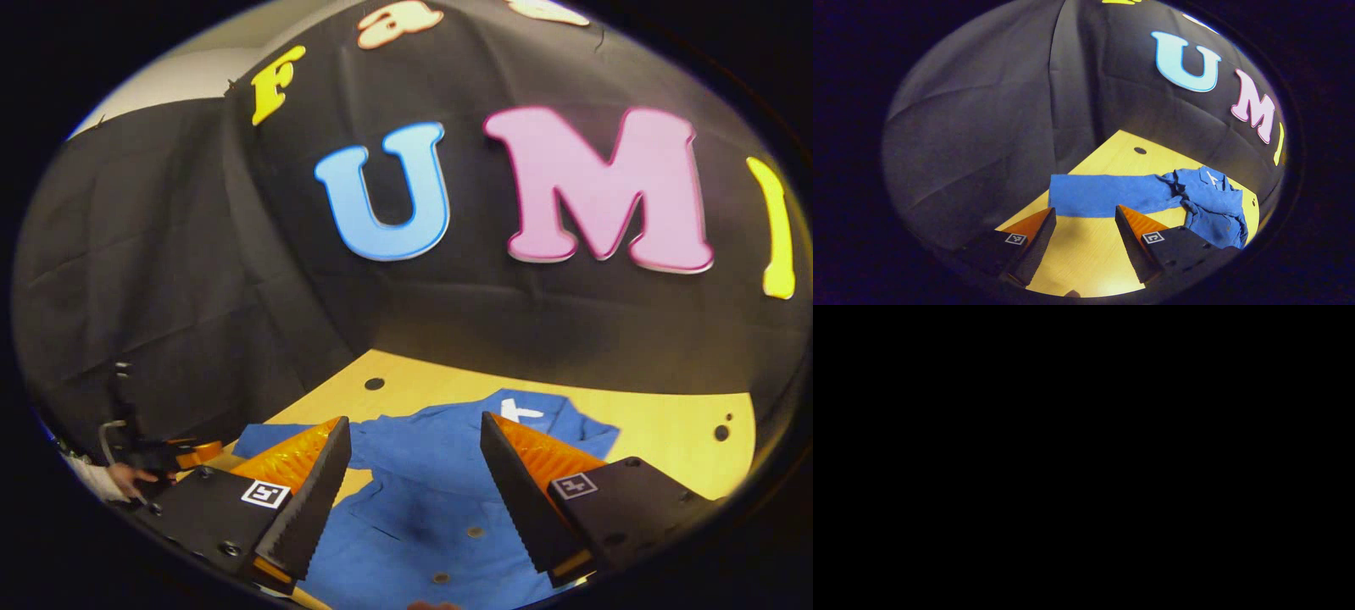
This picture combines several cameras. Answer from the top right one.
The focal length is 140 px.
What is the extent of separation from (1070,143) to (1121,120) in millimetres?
345

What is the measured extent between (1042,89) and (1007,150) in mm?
360

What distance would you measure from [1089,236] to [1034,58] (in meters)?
0.72

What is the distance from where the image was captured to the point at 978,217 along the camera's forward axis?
454mm

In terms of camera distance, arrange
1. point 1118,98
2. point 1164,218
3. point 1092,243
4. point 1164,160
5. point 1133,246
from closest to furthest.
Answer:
1. point 1133,246
2. point 1092,243
3. point 1164,218
4. point 1164,160
5. point 1118,98

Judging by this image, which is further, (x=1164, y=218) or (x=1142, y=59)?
(x=1142, y=59)

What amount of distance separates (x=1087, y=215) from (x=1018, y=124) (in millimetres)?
502

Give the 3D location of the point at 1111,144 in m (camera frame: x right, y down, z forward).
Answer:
(0.114, -0.054, 0.560)

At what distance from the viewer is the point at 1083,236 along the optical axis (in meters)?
0.20

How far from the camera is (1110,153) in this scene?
0.49 meters

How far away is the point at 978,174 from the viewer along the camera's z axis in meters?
0.43

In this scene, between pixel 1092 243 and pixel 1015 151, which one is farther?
pixel 1015 151

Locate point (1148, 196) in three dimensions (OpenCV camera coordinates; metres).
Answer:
(0.164, 0.118, 0.305)

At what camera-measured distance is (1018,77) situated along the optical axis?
416mm

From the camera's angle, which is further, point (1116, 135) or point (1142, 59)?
point (1116, 135)

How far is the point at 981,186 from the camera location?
0.45 meters

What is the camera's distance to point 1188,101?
398mm

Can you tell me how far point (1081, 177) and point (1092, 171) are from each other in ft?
0.15

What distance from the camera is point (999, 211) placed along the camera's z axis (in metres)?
0.56

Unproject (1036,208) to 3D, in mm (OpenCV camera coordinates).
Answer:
(-102, 129, 257)

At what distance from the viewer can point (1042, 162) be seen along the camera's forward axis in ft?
2.45

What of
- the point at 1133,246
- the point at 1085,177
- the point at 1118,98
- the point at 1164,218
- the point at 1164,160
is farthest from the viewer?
the point at 1118,98

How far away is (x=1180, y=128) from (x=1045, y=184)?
0.84m
